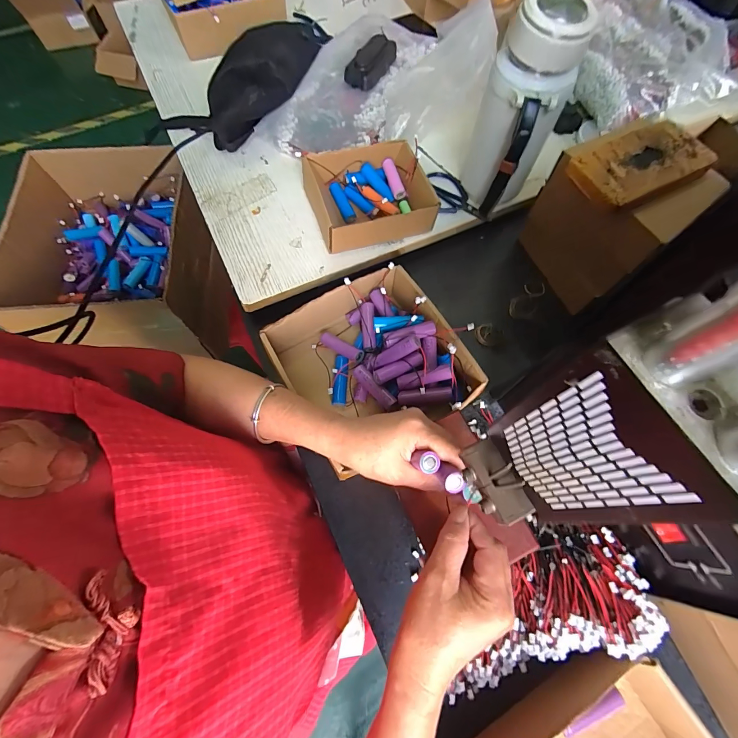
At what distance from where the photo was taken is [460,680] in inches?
13.31

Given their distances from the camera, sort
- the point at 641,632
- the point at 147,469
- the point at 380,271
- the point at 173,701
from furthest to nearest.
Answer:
1. the point at 380,271
2. the point at 641,632
3. the point at 147,469
4. the point at 173,701

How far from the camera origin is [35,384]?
20.3 centimetres

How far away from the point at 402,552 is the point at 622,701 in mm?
238

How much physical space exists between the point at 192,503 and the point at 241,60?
624 mm

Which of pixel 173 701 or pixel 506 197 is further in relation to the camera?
pixel 506 197

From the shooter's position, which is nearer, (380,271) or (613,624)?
(613,624)

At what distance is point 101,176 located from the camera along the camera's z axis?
27.72 inches

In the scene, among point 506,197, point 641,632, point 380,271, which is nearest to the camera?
point 641,632

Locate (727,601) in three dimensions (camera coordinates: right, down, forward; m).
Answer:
(0.269, 0.174, 0.264)

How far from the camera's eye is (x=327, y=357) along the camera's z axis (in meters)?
0.48

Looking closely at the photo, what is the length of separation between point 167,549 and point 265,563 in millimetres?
71

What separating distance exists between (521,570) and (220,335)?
561mm

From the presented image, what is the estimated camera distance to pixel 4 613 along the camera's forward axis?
0.13m

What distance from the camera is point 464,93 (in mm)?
516

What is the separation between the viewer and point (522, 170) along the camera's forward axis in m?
0.50

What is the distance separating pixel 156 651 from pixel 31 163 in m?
0.88

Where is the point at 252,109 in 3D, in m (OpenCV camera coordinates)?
(-0.182, -0.406, 0.550)

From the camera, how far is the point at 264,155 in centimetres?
58.8

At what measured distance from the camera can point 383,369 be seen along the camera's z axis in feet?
1.39

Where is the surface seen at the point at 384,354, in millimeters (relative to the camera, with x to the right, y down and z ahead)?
(19, -18, 428)

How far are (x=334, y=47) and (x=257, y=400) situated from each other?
25.61 inches
